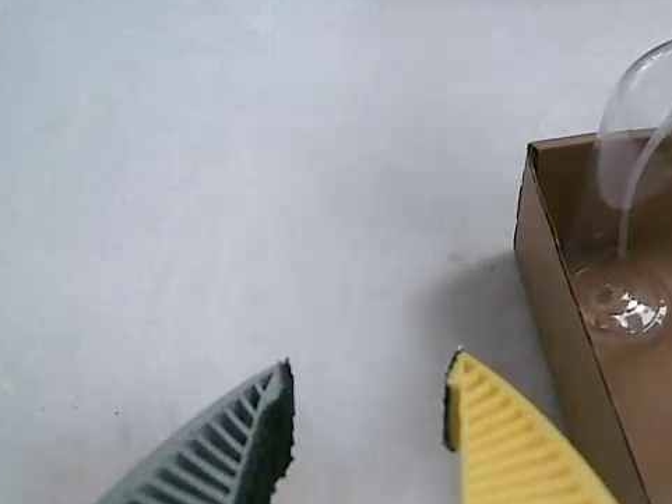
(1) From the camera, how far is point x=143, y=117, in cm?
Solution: 33.9 centimeters
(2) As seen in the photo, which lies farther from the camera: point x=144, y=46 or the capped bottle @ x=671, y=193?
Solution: point x=144, y=46
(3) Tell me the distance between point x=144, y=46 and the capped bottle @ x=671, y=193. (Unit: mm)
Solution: 314 millimeters
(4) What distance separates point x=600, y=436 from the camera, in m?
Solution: 0.165 meters
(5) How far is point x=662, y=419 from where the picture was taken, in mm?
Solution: 202 millimeters
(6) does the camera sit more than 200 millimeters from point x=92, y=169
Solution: yes
